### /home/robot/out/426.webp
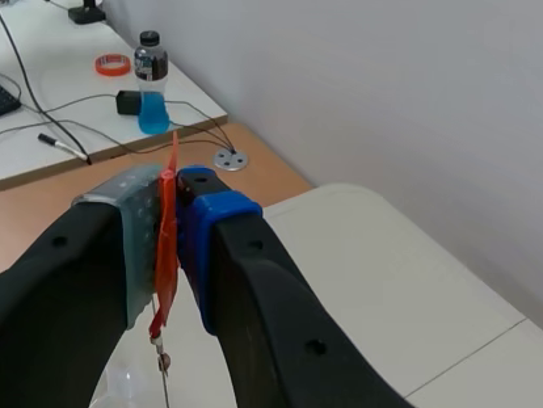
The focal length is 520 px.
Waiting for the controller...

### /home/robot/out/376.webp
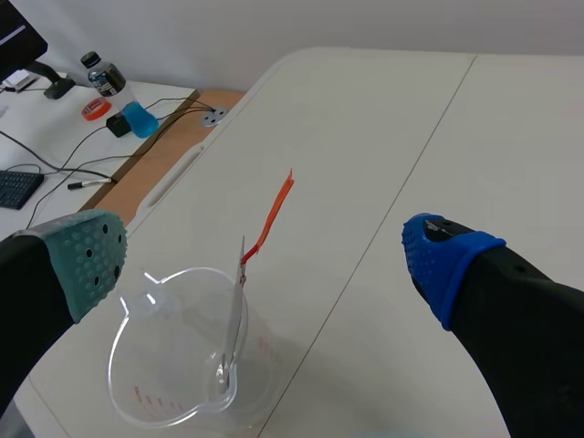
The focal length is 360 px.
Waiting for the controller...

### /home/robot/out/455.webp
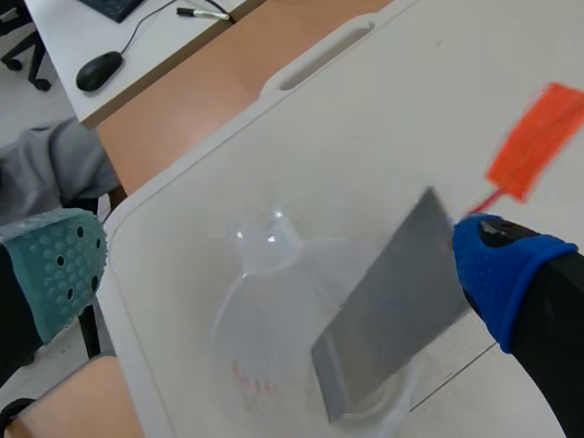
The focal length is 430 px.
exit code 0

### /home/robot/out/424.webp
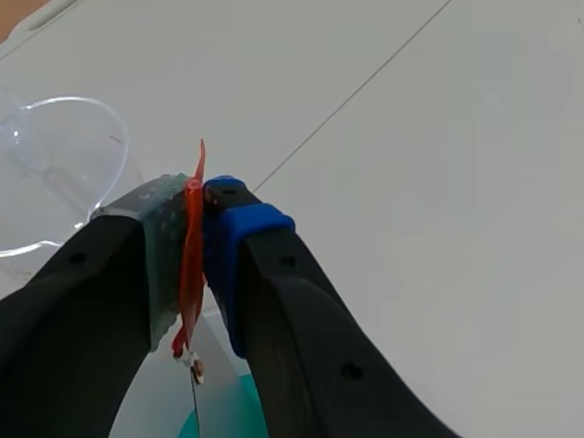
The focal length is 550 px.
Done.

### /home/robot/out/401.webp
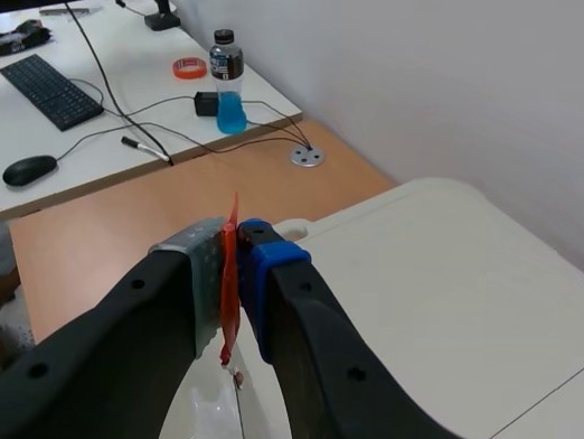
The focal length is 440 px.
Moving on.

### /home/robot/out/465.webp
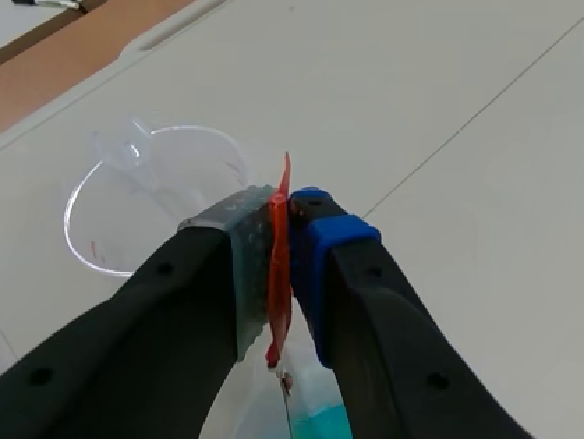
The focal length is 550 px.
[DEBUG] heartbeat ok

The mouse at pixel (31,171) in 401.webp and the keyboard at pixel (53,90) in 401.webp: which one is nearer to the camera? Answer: I'd say the mouse.
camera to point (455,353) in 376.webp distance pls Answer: That's 9.4 inches.
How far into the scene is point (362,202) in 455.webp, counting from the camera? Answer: Maybe 11.9 inches.
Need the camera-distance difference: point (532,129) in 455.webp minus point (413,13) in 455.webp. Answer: Just about -3.4 inches.
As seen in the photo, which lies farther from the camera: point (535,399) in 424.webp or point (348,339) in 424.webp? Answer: Point (535,399) in 424.webp lies farther out.
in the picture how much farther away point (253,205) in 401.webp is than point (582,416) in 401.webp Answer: Close to 19.2 inches.
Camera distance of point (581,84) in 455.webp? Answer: Maybe 11.1 inches.
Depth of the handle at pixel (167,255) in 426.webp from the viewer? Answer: It's 4.8 inches away.
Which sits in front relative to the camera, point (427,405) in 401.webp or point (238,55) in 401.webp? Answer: That's point (427,405) in 401.webp.
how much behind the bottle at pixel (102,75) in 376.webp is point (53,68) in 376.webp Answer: 27.9 inches behind.
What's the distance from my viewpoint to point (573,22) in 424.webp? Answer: 14.7 inches.
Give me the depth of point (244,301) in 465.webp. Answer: 4.5 inches, roughly.
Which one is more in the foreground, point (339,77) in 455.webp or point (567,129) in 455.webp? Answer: That would be point (567,129) in 455.webp.
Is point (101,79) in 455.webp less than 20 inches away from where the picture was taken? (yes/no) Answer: no
